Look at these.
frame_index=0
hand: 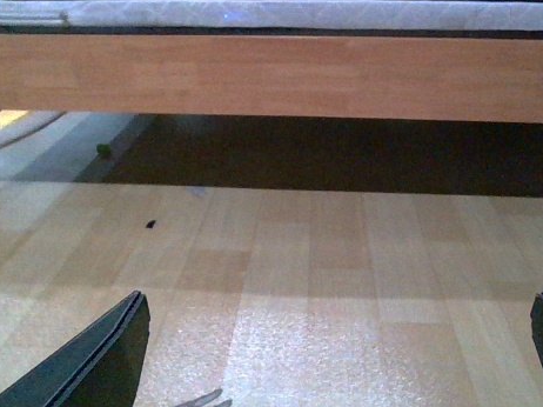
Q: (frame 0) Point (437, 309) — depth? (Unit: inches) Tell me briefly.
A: I'd say 33 inches.
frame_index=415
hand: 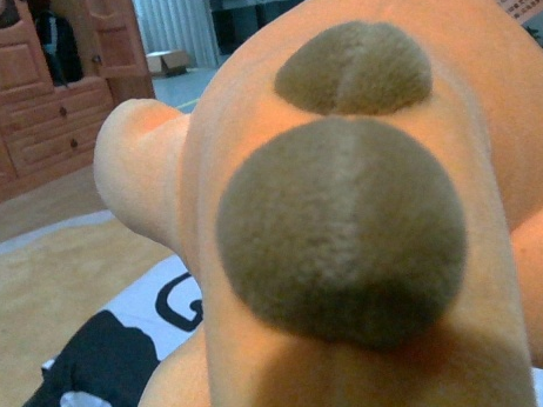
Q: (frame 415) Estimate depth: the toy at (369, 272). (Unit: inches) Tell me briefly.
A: Close to 2 inches.
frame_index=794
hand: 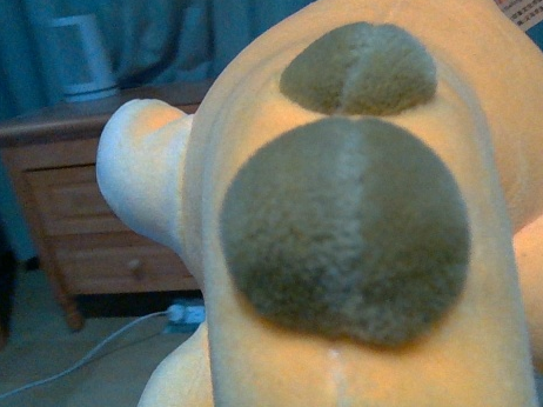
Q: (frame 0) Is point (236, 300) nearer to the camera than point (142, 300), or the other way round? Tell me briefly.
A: Going with point (142, 300).
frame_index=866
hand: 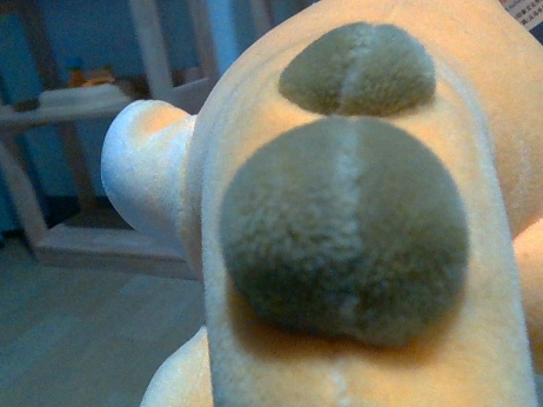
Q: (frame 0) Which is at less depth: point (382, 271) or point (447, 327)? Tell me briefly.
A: It looks like point (447, 327) is nearer.
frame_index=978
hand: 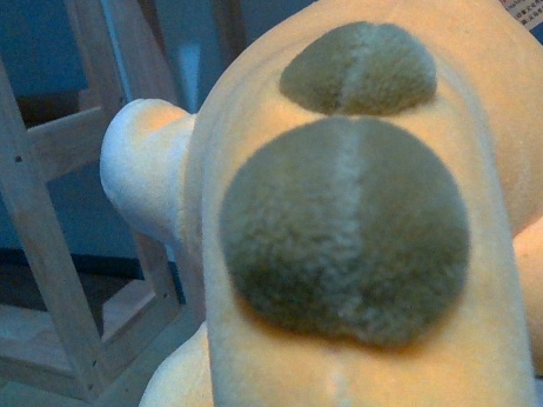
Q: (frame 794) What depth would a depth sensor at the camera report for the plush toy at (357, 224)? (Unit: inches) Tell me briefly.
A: About 2 inches.
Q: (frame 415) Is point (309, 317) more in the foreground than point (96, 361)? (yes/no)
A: yes
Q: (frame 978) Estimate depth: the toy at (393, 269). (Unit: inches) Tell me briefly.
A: 2 inches.
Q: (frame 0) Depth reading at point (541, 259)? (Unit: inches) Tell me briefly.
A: Its depth is about 38 inches.
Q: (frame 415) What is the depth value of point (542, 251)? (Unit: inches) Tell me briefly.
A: Maybe 4 inches.
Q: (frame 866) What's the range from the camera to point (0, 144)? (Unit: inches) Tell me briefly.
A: Roughly 55 inches from the viewpoint.
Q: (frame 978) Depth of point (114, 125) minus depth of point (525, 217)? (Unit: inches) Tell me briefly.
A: Estimated 2 inches.
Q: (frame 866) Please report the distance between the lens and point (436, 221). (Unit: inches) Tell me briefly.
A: 2 inches.
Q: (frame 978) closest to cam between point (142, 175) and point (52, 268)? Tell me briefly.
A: The closer one is point (142, 175).
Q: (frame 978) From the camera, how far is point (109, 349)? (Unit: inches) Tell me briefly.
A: Its depth is about 36 inches.
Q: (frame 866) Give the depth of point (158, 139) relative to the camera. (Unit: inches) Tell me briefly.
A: Looks like 5 inches.
